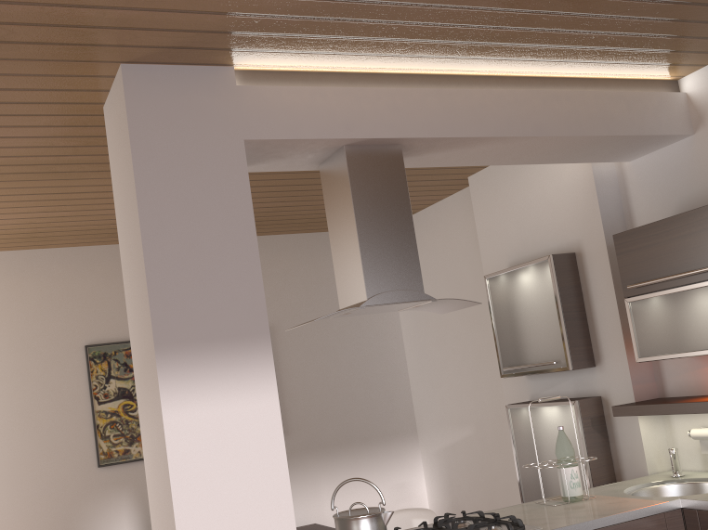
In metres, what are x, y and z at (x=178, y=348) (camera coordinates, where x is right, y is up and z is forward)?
(-0.57, -0.27, 2.65)

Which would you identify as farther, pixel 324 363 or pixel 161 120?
pixel 324 363

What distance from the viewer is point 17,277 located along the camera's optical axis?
5241 mm

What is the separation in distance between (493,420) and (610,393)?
4.21 feet

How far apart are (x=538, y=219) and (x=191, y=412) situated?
2613 mm

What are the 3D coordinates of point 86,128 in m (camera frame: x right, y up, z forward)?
(-1.08, 0.55, 3.30)

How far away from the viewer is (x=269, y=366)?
2773 millimetres

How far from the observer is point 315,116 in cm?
303

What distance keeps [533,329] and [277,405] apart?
2093 mm

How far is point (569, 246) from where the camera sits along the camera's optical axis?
441 centimetres

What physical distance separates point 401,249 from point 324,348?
300 centimetres

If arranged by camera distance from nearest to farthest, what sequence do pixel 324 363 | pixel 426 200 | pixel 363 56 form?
pixel 363 56
pixel 426 200
pixel 324 363

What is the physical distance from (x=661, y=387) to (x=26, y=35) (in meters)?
3.25

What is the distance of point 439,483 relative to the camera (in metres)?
6.03

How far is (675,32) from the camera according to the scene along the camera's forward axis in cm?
331

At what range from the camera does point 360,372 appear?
6.15 meters

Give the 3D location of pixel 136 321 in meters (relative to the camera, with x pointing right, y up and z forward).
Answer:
(-0.77, -0.20, 2.85)

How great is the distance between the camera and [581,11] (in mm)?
2958

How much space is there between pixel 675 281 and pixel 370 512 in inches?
66.6

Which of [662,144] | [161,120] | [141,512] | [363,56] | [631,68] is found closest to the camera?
[161,120]

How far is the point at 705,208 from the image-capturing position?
3431 millimetres

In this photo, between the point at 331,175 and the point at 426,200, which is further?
the point at 426,200

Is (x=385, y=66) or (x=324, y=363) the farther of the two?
(x=324, y=363)
